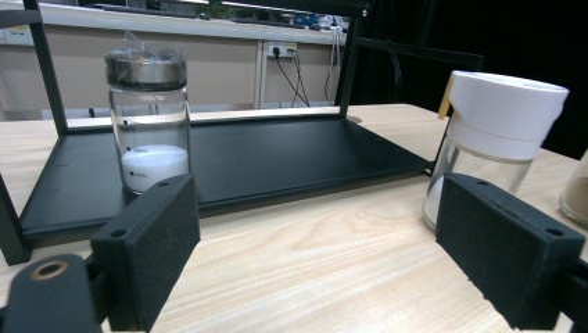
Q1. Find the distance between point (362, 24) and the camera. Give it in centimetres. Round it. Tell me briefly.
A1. From the lens, point (362, 24) is about 44 cm away.

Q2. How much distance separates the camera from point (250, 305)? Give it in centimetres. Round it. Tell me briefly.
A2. From the viewpoint of this photo, point (250, 305) is 17 cm away.

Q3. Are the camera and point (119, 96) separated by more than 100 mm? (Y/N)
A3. Y

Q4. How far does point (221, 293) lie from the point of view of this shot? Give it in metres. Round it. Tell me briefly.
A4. Point (221, 293) lies at roughly 0.18 m from the camera.

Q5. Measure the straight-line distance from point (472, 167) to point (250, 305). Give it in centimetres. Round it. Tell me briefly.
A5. Point (250, 305) lies at a distance from point (472, 167) of about 18 cm.

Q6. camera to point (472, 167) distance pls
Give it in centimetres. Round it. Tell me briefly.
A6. From the viewpoint of this photo, point (472, 167) is 22 cm away.

